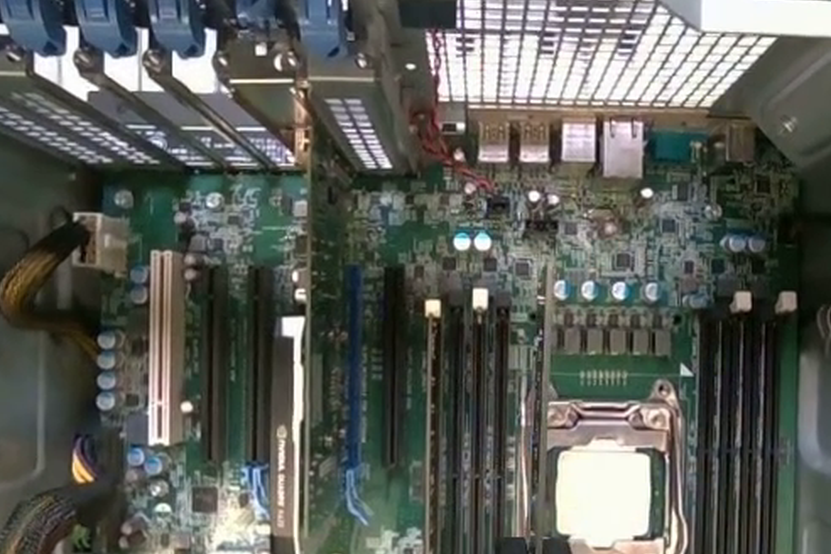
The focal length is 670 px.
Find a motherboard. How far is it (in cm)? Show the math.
Pixel: (369, 377)
Edges: (103, 419), (793, 416)
Apparent span = sqrt((793 - 103)^2 + (419 - 416)^2) = 690 px
True span ≈ 31.7 cm
Distance from the camera = focal length * true span / apparent span = 670 * 31.7 / 690 = 30.8 cm
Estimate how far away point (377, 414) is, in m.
0.306
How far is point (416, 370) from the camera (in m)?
0.305
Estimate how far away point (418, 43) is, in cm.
21.3
